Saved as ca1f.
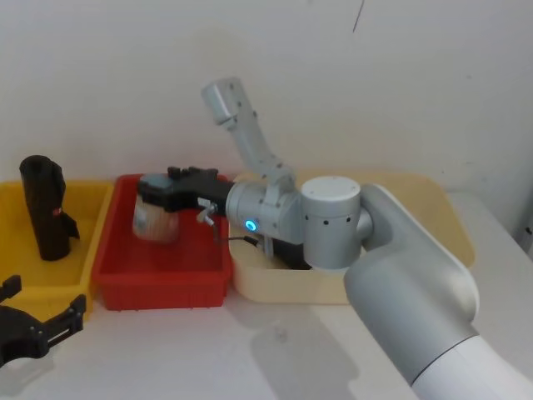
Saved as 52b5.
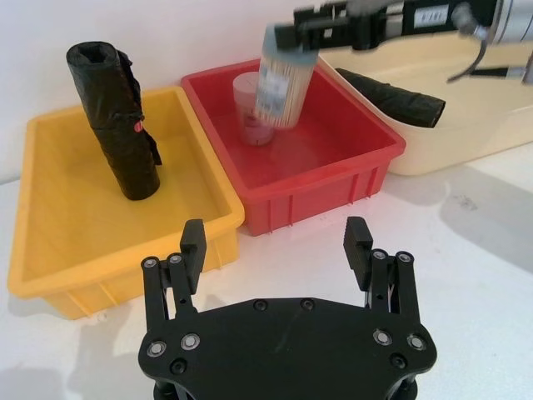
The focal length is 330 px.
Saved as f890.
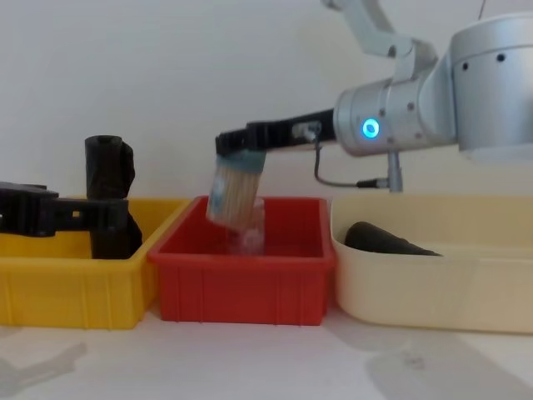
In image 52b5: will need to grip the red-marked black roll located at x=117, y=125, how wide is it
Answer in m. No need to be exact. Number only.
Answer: 0.05
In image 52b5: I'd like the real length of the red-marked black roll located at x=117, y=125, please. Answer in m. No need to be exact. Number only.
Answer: 0.17
